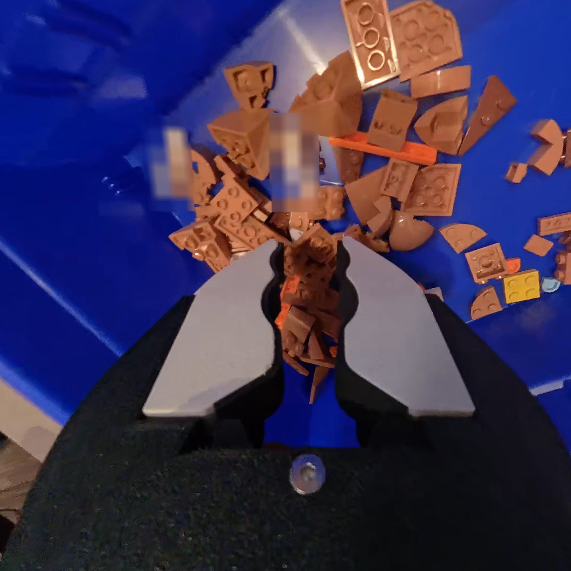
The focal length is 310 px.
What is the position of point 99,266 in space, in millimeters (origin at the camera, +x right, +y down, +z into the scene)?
(-75, -9, 131)

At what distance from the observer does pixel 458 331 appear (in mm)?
78

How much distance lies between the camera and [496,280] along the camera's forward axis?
153mm

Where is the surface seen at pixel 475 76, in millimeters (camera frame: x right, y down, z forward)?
(78, -86, 113)

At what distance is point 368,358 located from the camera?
74 mm

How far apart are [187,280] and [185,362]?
0.094 meters

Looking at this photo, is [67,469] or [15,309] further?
[15,309]

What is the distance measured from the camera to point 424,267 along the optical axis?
15.8 centimetres

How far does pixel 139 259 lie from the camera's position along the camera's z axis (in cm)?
14.7

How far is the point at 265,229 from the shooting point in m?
0.152

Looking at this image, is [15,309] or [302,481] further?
[15,309]

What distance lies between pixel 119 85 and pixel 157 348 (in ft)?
0.322

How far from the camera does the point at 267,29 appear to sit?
12.2 cm

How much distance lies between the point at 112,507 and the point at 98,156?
0.148 m

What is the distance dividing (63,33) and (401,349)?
120 mm

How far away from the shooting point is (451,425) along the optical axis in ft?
0.197

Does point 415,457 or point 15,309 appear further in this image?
point 15,309

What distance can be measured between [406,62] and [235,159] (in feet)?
0.269

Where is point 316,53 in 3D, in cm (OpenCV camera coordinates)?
(1.4, -9.9, 12.2)

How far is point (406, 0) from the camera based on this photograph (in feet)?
0.351

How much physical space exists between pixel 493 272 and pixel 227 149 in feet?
0.468
